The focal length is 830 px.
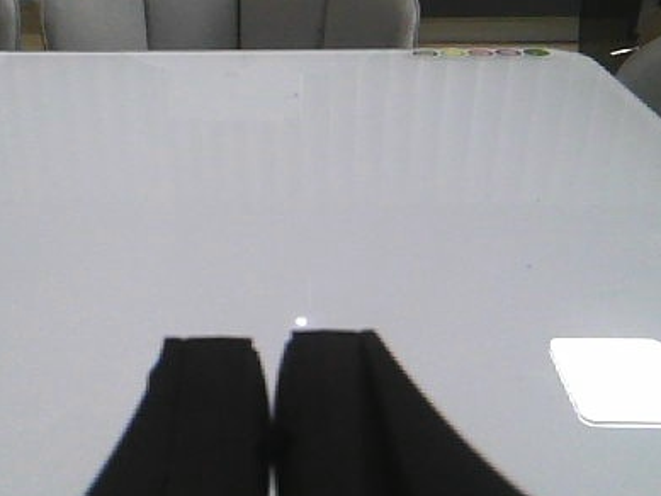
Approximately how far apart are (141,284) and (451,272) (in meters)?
0.18

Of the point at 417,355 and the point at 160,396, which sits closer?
the point at 160,396

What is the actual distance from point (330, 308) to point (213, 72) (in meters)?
0.40

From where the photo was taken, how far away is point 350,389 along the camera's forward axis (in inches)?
4.09

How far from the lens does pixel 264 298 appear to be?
0.46 meters

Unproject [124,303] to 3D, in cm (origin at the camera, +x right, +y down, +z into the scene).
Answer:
(-11.1, 3.0, 45.0)

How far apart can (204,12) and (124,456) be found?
1086mm

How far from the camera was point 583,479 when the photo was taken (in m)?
0.36

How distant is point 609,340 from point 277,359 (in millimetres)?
166

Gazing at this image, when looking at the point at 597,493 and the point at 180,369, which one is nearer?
the point at 180,369

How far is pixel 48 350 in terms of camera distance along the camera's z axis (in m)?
0.41

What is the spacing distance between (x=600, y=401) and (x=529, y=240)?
14.6cm

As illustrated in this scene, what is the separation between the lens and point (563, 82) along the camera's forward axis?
2.550 feet

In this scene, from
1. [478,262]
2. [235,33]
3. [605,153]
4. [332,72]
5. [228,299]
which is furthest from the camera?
[235,33]

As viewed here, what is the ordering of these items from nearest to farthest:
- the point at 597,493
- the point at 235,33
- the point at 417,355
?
1. the point at 597,493
2. the point at 417,355
3. the point at 235,33

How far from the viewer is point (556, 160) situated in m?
0.63

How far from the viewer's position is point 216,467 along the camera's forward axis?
3.30 inches

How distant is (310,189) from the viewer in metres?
0.58

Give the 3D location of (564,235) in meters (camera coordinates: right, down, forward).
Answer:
(0.143, -0.009, 0.533)

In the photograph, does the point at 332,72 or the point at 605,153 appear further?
the point at 332,72

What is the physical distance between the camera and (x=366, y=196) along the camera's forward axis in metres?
0.57

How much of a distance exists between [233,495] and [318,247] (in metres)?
0.43

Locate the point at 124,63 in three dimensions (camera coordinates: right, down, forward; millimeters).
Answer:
(-204, -182, 805)
